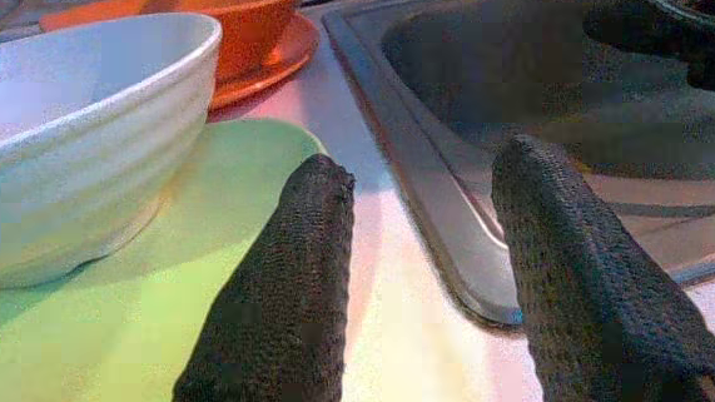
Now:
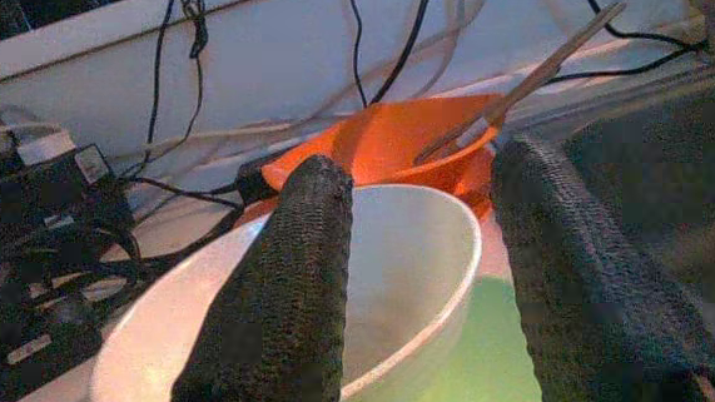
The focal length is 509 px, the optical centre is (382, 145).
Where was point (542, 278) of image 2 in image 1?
on the gripper
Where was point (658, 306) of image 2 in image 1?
on the gripper
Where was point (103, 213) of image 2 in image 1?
out of view
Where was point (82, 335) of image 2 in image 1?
out of view
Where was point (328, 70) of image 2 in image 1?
out of view
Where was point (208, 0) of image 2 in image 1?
out of view
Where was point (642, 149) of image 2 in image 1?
[470, 44]
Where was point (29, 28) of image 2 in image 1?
out of view
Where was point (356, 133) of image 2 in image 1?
out of view
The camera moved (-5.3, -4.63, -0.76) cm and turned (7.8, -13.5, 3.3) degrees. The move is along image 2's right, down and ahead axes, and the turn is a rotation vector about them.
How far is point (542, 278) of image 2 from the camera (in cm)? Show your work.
Match in image 1: it moves with the camera, so can't triangulate
Estimated depth ≈ 7.5 cm
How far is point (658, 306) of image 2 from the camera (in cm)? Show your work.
Match in image 1: it moves with the camera, so can't triangulate
Estimated depth ≈ 5.8 cm
